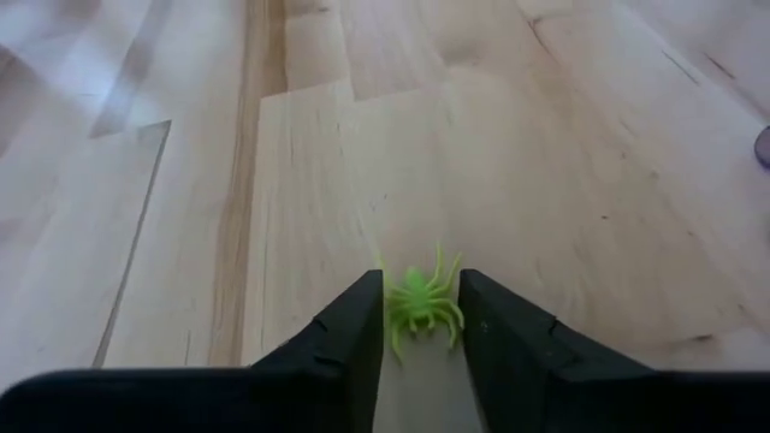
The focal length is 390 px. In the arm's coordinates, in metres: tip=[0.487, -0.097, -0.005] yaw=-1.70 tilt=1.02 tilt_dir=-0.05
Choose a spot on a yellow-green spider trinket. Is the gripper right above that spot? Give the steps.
Yellow-green spider trinket: at (420, 300)
Where the gripper would land: (425, 292)
Gap right in the image: about -0.002 m
Gap up in the image: about -0.002 m
Image right, in the arm's axes = (cos(yaw), sin(yaw)) = (cos(-1.70), sin(-1.70)) = (-0.129, -0.992)
Image up, in the arm's axes = (-sin(yaw), cos(yaw)) = (0.992, -0.129)
Move = gap right * image right + gap up * image up = -0.002 * (-0.129, -0.992) + (-0.002) * (0.992, -0.129) = (-0.002, 0.002) m
Target = tip + move = (0.487, -0.097) + (-0.002, 0.002) = (0.485, -0.095) m
Distance to move = sqrt((-0.002)^2 + 0.002^2) = 0.003 m
Lined up (within 0.02 m)? 0.003 < 0.02, so yes
